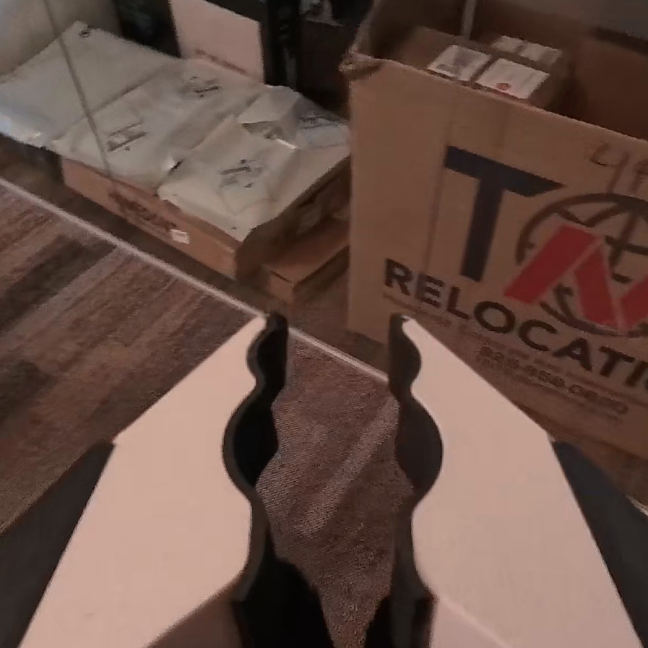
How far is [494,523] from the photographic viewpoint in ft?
0.254

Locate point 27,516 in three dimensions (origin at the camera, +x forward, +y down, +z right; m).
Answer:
(0.080, 0.027, -0.041)

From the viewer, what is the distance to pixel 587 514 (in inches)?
3.09

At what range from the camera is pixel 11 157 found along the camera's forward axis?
7.165ft

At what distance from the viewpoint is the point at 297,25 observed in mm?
2110

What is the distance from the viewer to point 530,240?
1.107 meters

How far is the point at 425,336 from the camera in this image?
123 mm

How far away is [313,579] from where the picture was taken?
1.205 metres

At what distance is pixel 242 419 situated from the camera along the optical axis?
0.330ft

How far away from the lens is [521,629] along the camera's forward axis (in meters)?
0.063
